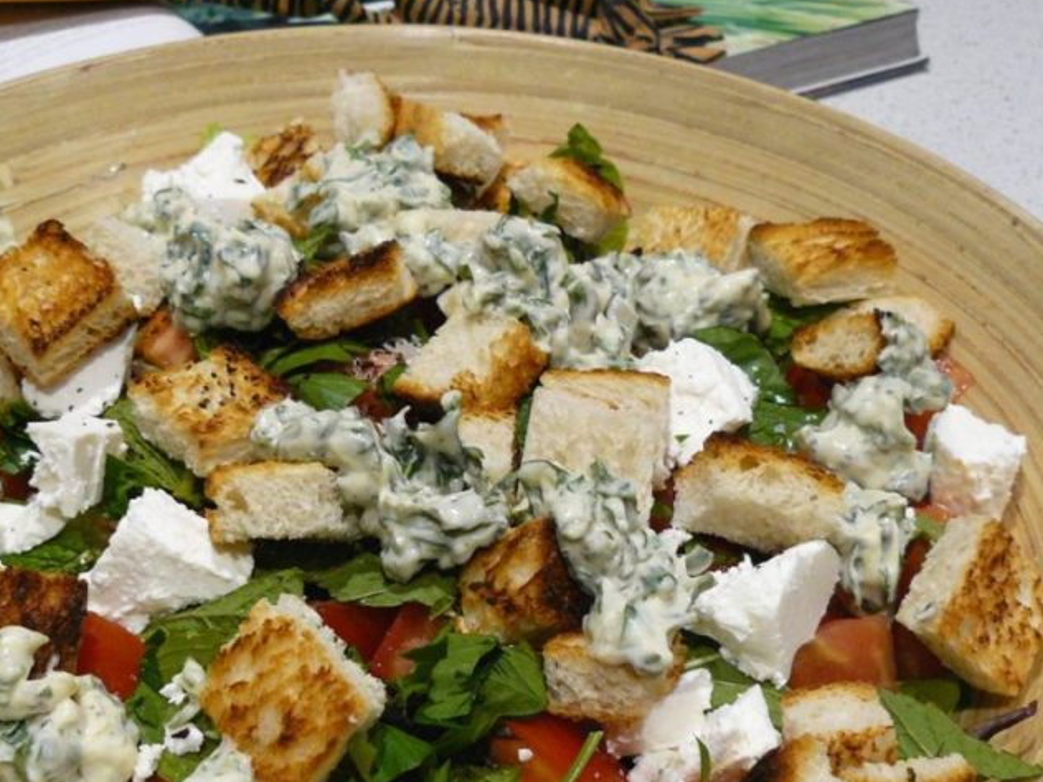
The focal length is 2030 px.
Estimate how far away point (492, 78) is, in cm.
52.6
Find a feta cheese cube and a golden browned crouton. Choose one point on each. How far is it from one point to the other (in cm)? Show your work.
Feta cheese cube: at (162, 563), depth ≈ 39.3 cm
Golden browned crouton: at (289, 700), depth ≈ 35.9 cm
Difference in the image plane ≈ 3.5 cm
Depth difference = 39.3 - 35.9 = 3.4 cm
Total distance = sqrt(difference in the image plane^2 + depth difference^2) = sqrt(3.5^2 + 3.4^2) = 4.9 cm
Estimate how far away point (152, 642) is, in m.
0.397
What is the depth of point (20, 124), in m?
0.494
